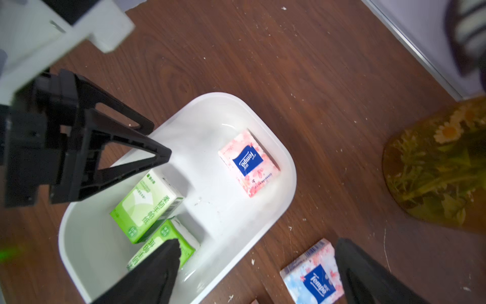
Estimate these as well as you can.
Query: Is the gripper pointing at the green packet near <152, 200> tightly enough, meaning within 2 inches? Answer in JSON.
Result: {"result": false}
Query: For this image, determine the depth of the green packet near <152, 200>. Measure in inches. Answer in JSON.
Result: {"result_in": 8.6}
